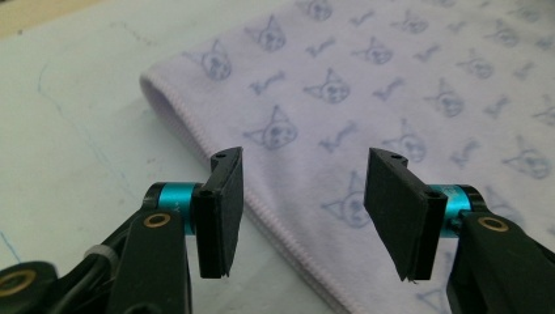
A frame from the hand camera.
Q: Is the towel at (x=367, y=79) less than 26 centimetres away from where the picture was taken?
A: Yes
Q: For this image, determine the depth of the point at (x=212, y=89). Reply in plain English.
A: The depth of the point at (x=212, y=89) is 17.1 centimetres.
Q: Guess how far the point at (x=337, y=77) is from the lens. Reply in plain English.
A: From the viewpoint of this photo, the point at (x=337, y=77) is 20.2 centimetres away.
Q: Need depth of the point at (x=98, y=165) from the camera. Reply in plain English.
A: From the viewpoint of this photo, the point at (x=98, y=165) is 15.5 centimetres away.
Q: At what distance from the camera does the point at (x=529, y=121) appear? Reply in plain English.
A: The point at (x=529, y=121) sits 19.6 centimetres from the camera.
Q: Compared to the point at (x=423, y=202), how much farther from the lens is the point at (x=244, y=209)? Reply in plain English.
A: The front-to-back separation from the point at (x=423, y=202) back to the point at (x=244, y=209) is 7.9 centimetres.
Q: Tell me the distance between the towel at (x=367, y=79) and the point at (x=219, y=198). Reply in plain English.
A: A string stretched from the towel at (x=367, y=79) to the point at (x=219, y=198) would measure 16.6 centimetres.
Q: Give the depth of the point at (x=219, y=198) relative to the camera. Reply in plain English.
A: Looking through the camera, the point at (x=219, y=198) is about 7.3 centimetres away.
